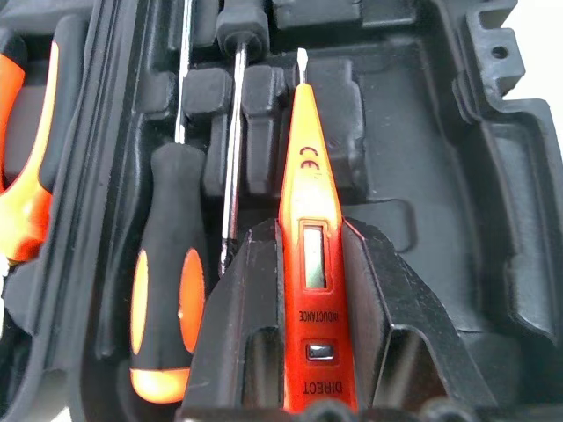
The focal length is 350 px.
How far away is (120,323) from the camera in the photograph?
0.106 meters

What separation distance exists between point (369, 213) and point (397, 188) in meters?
0.013

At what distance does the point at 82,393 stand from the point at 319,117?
108 mm

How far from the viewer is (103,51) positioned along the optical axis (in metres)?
0.128

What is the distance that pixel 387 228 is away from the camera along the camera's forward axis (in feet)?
0.383

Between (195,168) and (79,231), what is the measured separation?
0.041m

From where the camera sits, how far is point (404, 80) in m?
0.131

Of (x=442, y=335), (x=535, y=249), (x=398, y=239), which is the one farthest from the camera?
(x=398, y=239)

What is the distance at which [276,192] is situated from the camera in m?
0.114

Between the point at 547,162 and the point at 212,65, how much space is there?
12.0 cm

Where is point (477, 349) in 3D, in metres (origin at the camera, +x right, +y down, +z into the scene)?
(0.060, 0.041, 0.103)

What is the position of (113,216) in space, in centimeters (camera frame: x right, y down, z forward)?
(-5.2, 0.1, 10.9)

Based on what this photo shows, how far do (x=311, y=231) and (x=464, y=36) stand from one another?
8.8 centimetres

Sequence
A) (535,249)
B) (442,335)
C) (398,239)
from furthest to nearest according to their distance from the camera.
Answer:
(398,239)
(535,249)
(442,335)

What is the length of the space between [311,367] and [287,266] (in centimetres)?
2.4

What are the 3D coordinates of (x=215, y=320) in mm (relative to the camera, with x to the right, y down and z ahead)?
(-12, 19, 63)

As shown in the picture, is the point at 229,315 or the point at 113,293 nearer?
the point at 229,315

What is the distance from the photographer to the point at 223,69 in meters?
0.135

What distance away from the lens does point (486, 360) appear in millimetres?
101

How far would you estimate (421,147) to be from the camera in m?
0.123

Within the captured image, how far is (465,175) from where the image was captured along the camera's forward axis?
115 mm

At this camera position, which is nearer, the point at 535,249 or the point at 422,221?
the point at 535,249
